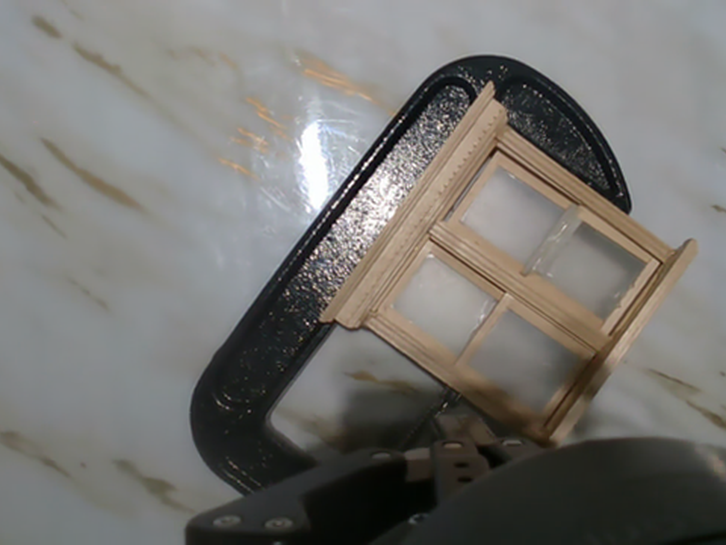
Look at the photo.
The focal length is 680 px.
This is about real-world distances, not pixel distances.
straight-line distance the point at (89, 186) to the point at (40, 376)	4.5 inches
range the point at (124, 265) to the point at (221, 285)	2.3 inches
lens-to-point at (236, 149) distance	16.0 inches
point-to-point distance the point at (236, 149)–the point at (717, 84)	11.4 inches
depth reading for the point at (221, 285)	15.9 inches
